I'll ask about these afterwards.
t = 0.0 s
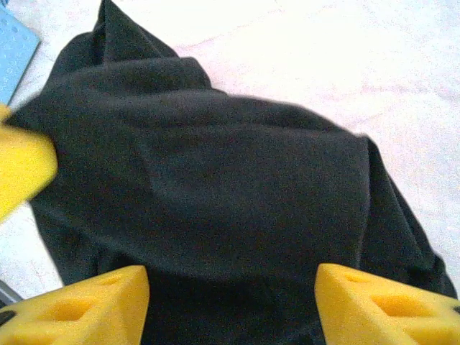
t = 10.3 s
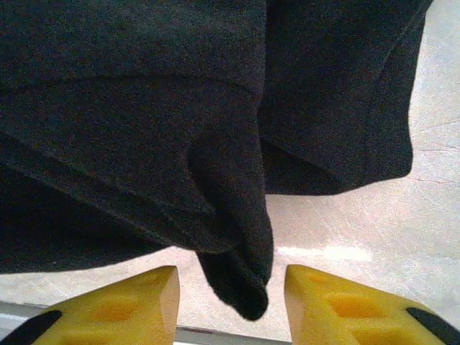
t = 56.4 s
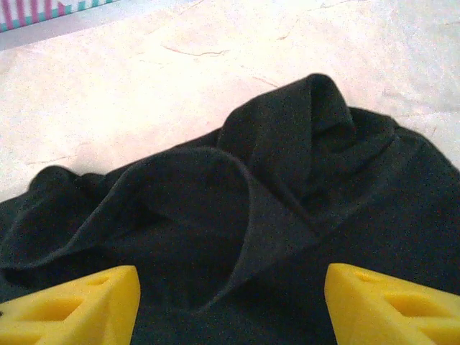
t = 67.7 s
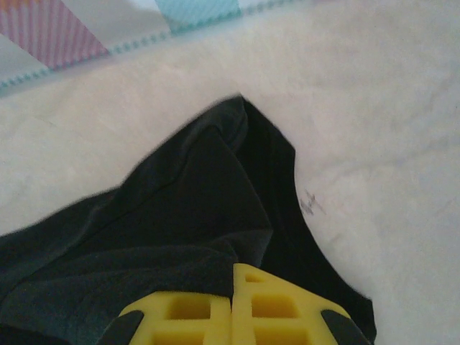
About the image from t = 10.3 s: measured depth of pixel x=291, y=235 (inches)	5.8
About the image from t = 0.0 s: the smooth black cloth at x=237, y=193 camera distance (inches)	4.7
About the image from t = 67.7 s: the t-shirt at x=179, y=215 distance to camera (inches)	9.8
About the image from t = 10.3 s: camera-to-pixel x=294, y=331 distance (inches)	3.2
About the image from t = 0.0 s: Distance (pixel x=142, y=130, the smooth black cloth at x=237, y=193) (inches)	1.8
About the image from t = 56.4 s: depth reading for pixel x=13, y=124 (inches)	8.1
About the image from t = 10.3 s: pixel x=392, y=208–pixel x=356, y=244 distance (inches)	1.0
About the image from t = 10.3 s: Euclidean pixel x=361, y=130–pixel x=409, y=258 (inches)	2.7
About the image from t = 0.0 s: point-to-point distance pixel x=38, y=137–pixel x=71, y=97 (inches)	0.7
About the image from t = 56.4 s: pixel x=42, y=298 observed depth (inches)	2.8
